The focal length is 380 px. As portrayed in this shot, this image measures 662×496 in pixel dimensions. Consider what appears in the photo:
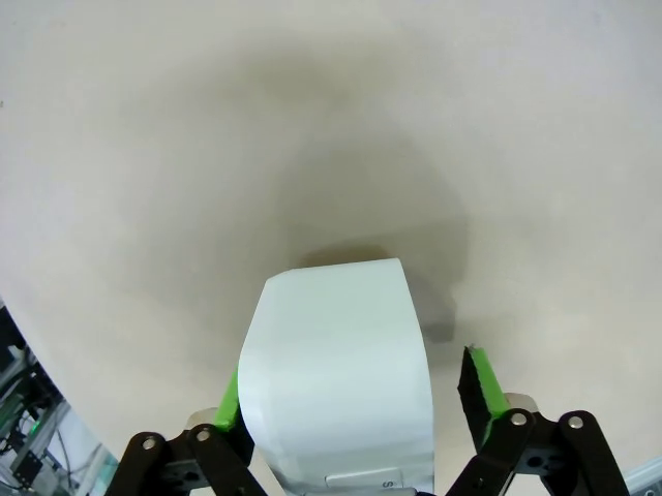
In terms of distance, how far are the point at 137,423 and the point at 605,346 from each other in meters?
0.287

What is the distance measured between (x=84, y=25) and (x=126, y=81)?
3.6 cm

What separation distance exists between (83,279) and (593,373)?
27.8 cm

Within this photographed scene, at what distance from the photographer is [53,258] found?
157 millimetres

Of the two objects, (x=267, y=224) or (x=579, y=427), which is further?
(x=267, y=224)

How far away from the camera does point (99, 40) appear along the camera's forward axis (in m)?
0.111

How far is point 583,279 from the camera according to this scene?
0.143 meters

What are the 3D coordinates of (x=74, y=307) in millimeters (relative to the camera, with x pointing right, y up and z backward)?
(-139, -29, -169)

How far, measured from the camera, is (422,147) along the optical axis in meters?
0.125

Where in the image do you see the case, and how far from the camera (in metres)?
[335, 373], 0.086 metres

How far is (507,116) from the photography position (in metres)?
0.118

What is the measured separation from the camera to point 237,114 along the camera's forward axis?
0.407 feet

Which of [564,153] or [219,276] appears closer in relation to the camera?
[564,153]

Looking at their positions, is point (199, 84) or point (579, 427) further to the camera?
point (199, 84)

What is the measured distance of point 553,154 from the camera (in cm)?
12.1

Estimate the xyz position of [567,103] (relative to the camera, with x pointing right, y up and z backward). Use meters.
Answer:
(0.088, 0.056, -0.112)

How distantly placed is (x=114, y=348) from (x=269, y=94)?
0.157m

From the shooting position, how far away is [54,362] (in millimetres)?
191
